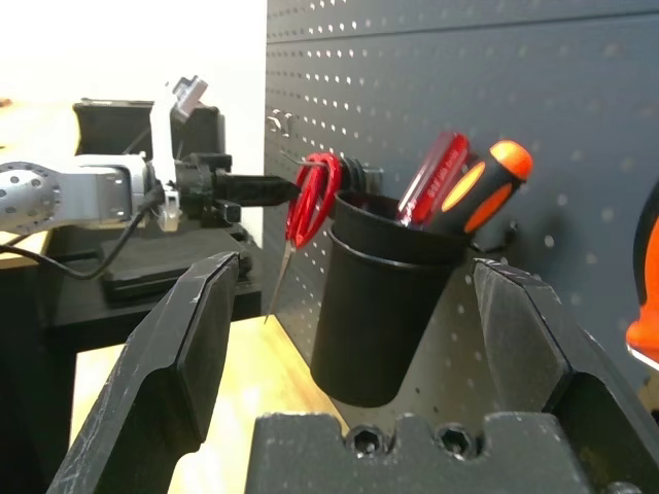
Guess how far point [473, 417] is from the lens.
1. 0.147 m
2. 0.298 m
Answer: 2
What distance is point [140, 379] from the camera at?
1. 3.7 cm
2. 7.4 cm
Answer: 2
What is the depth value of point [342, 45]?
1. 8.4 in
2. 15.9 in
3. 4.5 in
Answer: 2
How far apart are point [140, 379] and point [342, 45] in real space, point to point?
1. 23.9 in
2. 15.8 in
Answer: 2
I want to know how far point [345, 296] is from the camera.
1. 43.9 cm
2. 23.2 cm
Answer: 2
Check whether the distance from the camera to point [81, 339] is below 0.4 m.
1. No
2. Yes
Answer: 1
